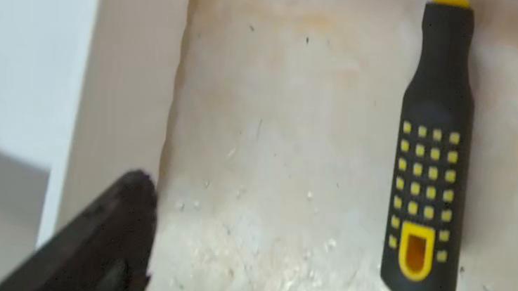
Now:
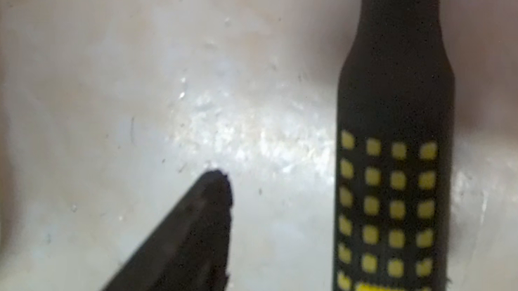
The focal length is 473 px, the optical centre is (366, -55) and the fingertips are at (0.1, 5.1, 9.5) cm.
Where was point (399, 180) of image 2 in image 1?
[435, 154]
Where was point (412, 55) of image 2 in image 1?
[448, 83]
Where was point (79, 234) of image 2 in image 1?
[205, 205]
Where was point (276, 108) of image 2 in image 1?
[357, 123]
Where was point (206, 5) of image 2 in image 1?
[323, 49]
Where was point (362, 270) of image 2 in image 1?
[407, 212]
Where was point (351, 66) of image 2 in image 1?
[410, 89]
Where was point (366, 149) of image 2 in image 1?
[417, 132]
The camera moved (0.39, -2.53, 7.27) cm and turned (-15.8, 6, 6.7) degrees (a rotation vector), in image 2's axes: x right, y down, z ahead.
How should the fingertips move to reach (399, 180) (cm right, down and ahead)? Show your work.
Same point in image 1: (435, 154)
Lens distortion: small
With the camera's turn undone = (435, 154) rotated by (15.8, -6, -6.7) degrees = (396, 5)
Parallax in y = 5 - 180 = -175 px
Pixels from centre = 5 - (-55) = 60 px
Depth = (focal length * move down - pixels from centre * move ahead) / parallax = (473 * (-2.53) - 60 * 7.27) / (-175) = (-1196.69 - 436.2) / (-175) = -1632.89 / (-175) = 9.3 cm
Right of the camera: about 0.7 cm
Down from the camera: about 4.3 cm
From the fingertips = (right, down, depth) - fingertips = (0.7, 4.3, 9.3) - (0.1, 5.1, 9.5) = (0.6, -0.8, -0.2) cm
Is that point where the fingertips would close? yes
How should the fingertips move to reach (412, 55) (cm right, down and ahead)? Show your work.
Same point in image 1: (448, 83)
Lens distortion: small, but non-square pixels can throw off triangulation
Depth: about 9.5 cm
Right of the camera = (x - centre x) * depth / focal length = (412 - 366) * 9.5 / 473 = 0.9 cm
Down from the camera = (y - centre y) * depth / focal length = (55 - (-55)) * 9.5 / 473 = 2.2 cm
From the fingertips = (right, down, depth) - fingertips = (0.9, 2.2, 9.5) - (0.1, 5.1, 9.5) = (0.8, -2.9, 0.0) cm
Is that point where the fingertips would close? no
